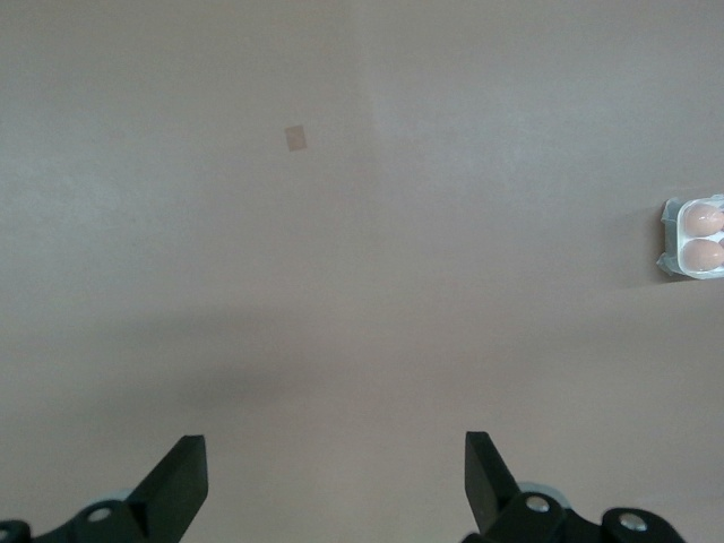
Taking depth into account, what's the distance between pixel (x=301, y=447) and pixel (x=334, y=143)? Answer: 0.416 meters
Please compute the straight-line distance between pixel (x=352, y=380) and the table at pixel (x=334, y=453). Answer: 0.110 meters
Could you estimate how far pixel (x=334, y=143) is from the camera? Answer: 0.558 meters
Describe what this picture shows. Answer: A plain pale surface is seen from above, with two black gripper fingers at the bottom and a clear carton of eggs partly cut off at the right edge.
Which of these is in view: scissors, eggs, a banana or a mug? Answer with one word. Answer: Eggs
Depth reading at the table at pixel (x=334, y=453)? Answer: 0.615 meters
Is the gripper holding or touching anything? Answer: No, the gripper's jaws are open and empty.
